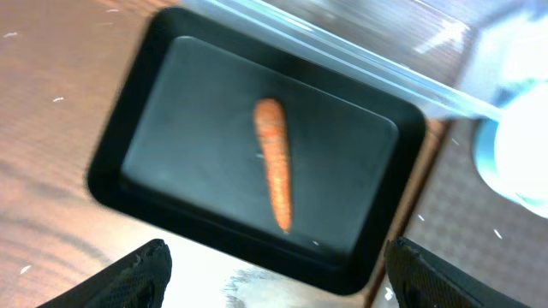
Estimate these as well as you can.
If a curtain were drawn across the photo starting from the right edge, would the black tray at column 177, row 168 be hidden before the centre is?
no

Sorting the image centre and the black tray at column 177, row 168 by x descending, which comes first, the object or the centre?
the centre

